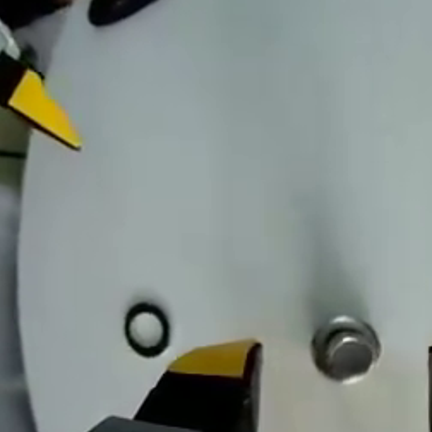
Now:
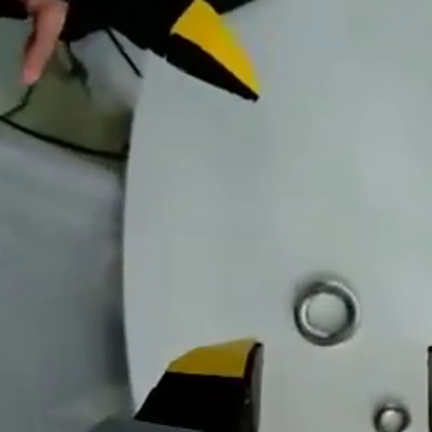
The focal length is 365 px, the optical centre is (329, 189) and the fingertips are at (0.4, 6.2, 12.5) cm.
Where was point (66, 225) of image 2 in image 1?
out of view
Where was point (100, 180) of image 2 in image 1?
out of view
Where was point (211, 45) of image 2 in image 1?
[39, 113]
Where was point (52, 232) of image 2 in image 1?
out of view
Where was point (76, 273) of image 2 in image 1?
out of view
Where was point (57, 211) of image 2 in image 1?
out of view
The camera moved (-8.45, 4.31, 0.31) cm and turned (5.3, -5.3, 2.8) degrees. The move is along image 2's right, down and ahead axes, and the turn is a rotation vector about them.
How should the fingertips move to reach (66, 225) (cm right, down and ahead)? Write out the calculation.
Match in image 1: out of view, so can't triangulate
Estimated depth ≈ 20.0 cm
Right of the camera ≈ -17.9 cm
Down from the camera ≈ 2.5 cm
From the fingertips = (right, down, depth) − fingertips = (-17.9, 2.5, 20.0) − (0.4, 6.2, 12.5) = (-18.3, -3.7, 7.5) cm
Between the fingers? no
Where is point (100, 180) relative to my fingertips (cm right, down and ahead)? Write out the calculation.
Match in image 1: out of view, so can't triangulate
Estimated depth ≈ 22.7 cm
Right of the camera ≈ -16.6 cm
Down from the camera ≈ -0.6 cm
From the fingertips = (right, down, depth) − fingertips = (-16.6, -0.6, 22.7) − (0.4, 6.2, 12.5) = (-17.0, -6.8, 10.2) cm
Between the fingers? no
